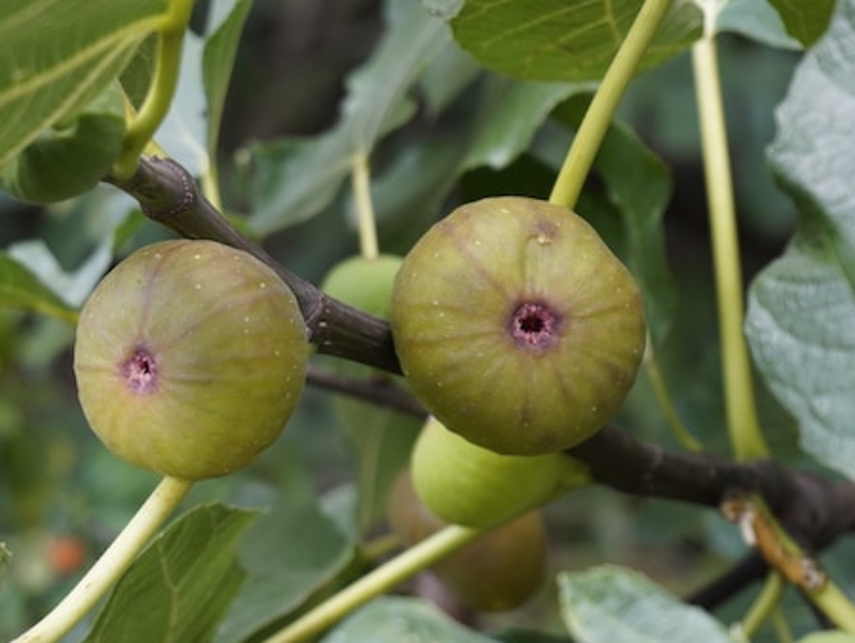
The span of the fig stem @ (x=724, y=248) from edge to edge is 5 mm.
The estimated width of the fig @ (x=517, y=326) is 42 mm.
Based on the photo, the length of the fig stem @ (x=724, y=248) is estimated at 94 mm.
